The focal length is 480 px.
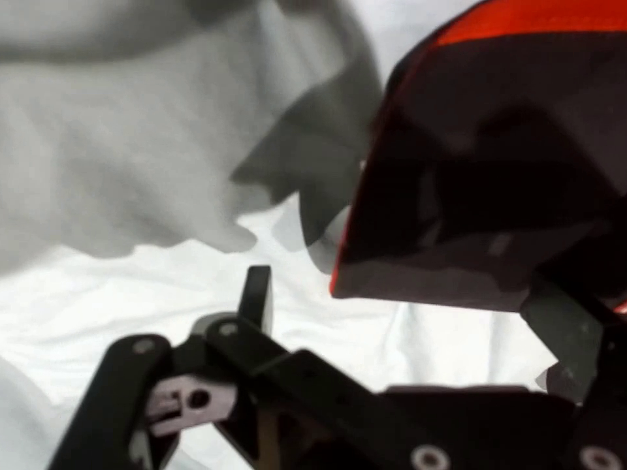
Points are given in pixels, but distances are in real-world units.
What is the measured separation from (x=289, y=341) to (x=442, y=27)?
177mm

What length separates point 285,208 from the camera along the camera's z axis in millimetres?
164

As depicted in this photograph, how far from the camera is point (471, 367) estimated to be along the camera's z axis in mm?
333

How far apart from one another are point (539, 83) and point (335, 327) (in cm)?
15.9

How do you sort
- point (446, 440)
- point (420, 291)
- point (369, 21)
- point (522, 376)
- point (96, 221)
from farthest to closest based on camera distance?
point (522, 376)
point (420, 291)
point (96, 221)
point (369, 21)
point (446, 440)

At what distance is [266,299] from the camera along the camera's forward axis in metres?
0.134

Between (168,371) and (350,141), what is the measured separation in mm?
82

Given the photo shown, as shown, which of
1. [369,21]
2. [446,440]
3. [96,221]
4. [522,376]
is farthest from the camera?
[522,376]

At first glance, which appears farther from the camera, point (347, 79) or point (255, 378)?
point (347, 79)

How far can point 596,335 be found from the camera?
0.410 ft

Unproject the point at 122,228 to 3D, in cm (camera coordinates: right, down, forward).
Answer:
(-6.1, -0.2, 15.4)

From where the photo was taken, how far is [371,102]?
13.4cm

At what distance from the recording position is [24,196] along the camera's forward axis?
0.136m

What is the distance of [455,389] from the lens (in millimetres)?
98

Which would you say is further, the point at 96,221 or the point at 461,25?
the point at 96,221

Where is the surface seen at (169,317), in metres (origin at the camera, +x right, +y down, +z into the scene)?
(-0.062, 0.036, 0.206)

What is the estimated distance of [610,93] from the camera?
123 millimetres

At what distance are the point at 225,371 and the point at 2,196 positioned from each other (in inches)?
3.26

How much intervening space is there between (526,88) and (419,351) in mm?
204

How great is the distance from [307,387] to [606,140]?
109mm

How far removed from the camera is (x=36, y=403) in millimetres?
230

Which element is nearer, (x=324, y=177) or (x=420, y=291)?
(x=324, y=177)

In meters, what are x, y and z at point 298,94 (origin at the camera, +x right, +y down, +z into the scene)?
(-0.004, -0.037, 0.128)
